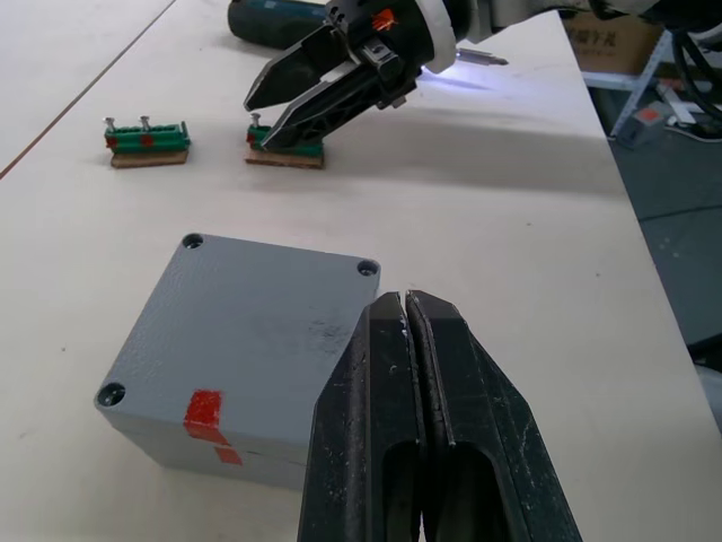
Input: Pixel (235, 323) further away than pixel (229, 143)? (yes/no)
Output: no
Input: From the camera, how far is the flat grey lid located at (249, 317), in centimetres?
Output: roughly 14.6cm
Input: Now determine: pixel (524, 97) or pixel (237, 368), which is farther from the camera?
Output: pixel (524, 97)
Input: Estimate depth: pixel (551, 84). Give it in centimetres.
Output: roughly 38.8cm
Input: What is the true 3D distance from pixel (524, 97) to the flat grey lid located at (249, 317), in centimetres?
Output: roughly 32.3cm
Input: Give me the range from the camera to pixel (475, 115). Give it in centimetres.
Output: roughly 34.1cm
